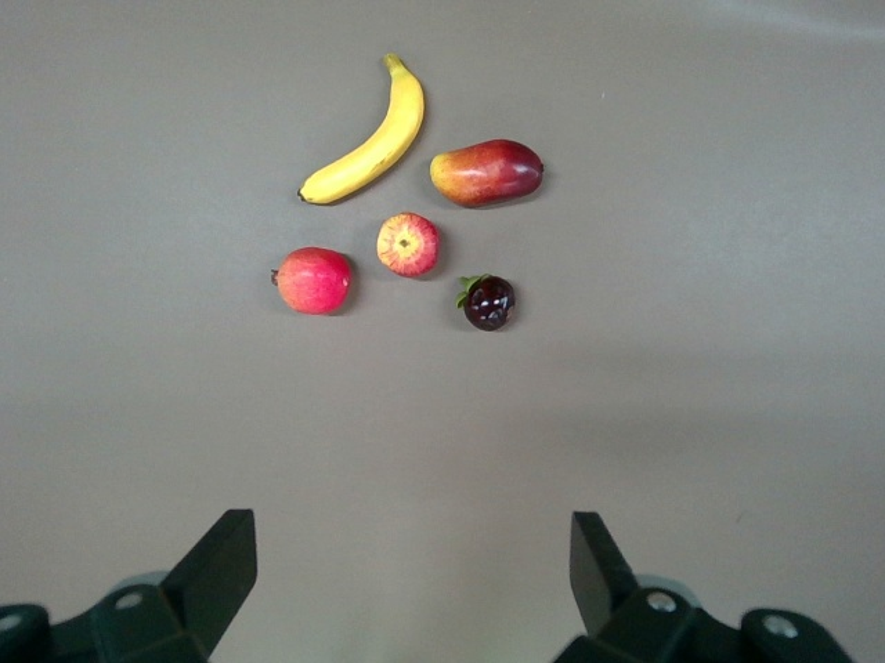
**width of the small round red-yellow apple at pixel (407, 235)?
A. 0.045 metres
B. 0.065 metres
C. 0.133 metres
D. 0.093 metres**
B. 0.065 metres

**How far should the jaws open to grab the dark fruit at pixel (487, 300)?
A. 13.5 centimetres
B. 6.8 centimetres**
B. 6.8 centimetres

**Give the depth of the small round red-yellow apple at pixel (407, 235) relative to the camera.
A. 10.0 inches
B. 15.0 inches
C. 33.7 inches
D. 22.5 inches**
D. 22.5 inches

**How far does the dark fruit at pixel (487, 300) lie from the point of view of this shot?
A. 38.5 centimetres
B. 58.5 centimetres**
B. 58.5 centimetres

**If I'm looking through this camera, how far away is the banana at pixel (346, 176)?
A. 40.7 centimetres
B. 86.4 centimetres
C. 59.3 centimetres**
C. 59.3 centimetres

